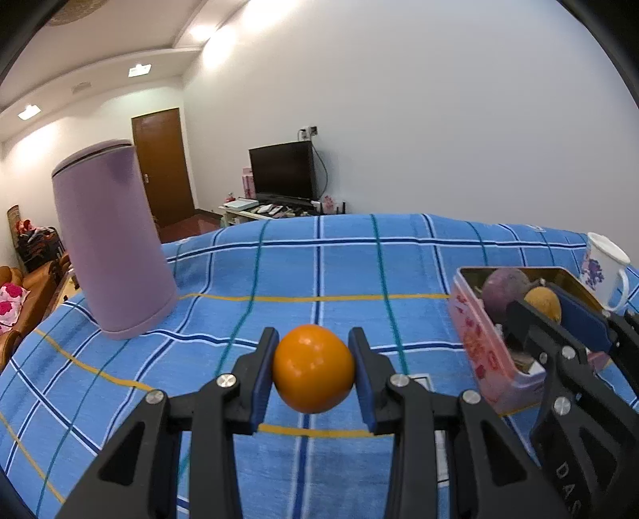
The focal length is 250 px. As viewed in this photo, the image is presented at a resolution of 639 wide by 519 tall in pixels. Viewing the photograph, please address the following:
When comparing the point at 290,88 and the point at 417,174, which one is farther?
the point at 290,88

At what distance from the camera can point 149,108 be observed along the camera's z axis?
275.4 cm

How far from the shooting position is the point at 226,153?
2.624 m

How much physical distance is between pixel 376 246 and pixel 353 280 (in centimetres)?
5.7

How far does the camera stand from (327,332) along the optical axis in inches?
4.06

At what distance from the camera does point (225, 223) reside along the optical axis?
2.500 meters

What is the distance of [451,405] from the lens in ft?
0.212

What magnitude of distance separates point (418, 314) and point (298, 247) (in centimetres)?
17.2

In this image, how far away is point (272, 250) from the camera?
32.1cm

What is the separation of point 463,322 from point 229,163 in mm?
3042

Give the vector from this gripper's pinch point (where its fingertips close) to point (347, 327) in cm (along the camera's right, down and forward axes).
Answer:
(3.5, 1.9, 10.8)

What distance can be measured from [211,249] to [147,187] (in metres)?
4.239

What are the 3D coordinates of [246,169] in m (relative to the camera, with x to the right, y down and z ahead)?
(-0.678, -1.067, 2.275)

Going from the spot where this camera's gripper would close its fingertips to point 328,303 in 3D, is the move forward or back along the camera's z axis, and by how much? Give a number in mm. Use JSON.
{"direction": "forward", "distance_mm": 141}

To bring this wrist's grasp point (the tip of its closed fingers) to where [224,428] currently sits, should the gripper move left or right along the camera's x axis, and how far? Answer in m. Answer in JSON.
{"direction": "left", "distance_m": 0.024}

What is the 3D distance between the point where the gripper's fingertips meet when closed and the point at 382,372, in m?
0.054

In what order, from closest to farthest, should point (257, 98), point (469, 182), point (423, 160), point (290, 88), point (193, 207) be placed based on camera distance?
point (469, 182)
point (423, 160)
point (290, 88)
point (257, 98)
point (193, 207)

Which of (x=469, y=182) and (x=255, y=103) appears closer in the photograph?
(x=469, y=182)

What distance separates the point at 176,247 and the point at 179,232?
354.8cm

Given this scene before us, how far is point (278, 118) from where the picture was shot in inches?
70.67

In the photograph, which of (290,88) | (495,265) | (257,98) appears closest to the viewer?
(495,265)

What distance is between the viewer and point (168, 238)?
10.391 feet

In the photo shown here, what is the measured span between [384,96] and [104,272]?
1.540m

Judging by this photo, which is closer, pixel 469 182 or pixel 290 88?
pixel 469 182

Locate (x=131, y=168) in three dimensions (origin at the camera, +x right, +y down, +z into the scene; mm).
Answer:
(-205, -119, 202)

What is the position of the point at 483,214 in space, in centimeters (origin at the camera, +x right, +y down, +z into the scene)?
(89.6, -30.9, 102.7)

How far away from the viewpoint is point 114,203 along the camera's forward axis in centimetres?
19.0
